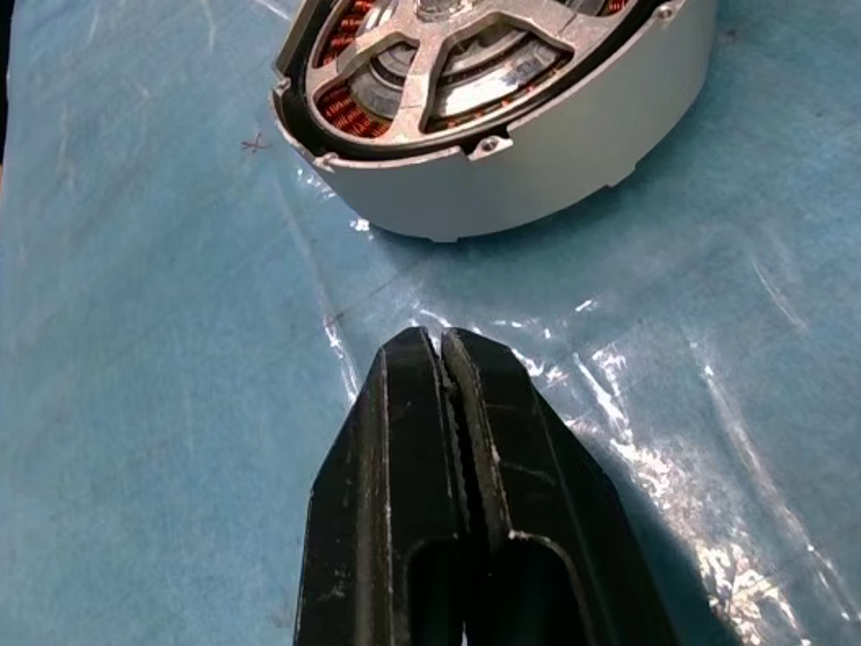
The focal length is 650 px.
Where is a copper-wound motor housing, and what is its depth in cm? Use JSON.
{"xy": [494, 51], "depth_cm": 12.3}
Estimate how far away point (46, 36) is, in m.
0.365
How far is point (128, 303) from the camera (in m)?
0.196
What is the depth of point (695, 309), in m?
0.107
